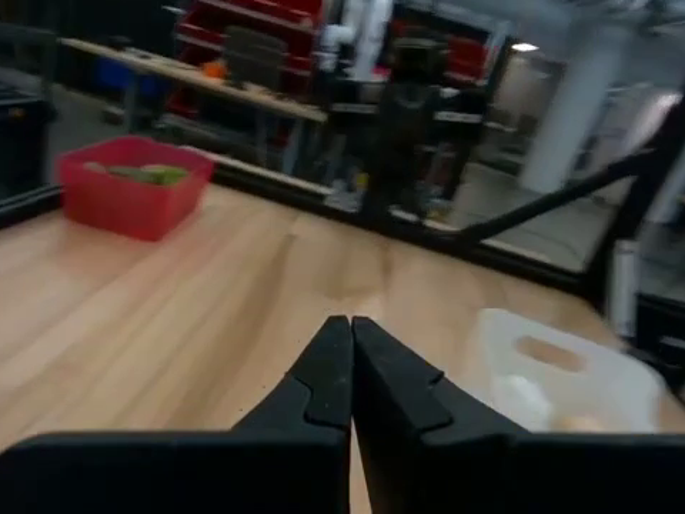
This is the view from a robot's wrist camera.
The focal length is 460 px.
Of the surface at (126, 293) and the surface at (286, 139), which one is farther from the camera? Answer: surface at (286, 139)
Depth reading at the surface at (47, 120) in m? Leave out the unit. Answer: 2.27
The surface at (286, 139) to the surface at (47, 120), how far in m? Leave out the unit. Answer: 1.59
